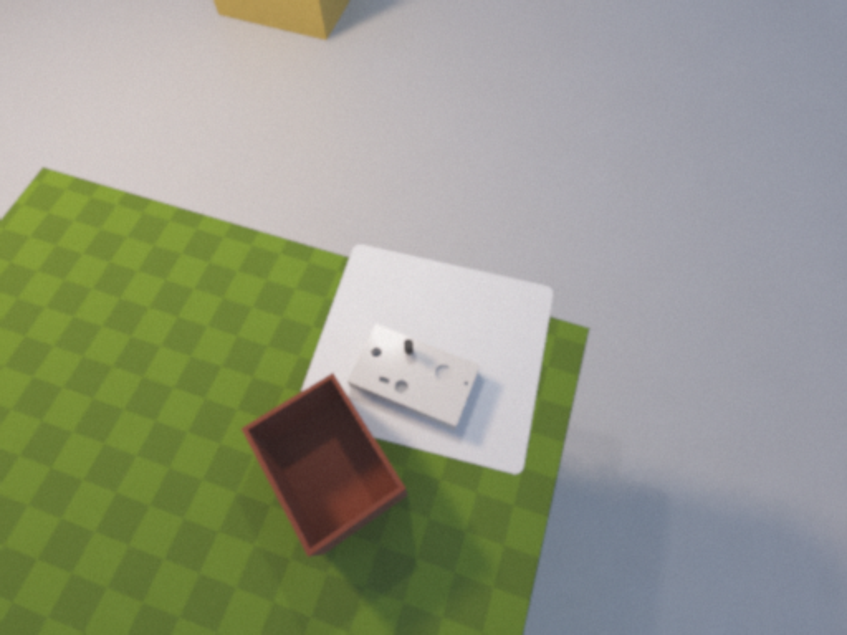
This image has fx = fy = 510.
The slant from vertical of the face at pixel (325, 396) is 1°.
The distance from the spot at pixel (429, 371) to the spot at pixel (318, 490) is 10 inches.
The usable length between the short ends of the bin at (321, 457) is 7 inches.
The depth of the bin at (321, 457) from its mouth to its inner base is 4 inches.
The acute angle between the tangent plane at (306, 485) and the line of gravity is 90°.
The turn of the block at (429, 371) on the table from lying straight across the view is 23°.
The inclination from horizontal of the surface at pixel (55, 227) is 0°.
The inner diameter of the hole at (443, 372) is 1 inch.
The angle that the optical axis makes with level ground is 66°.
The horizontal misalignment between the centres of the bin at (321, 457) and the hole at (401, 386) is 6 inches.
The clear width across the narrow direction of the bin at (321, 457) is 5 inches.
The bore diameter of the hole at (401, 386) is 1 inch.
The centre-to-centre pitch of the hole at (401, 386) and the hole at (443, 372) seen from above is 3 inches.
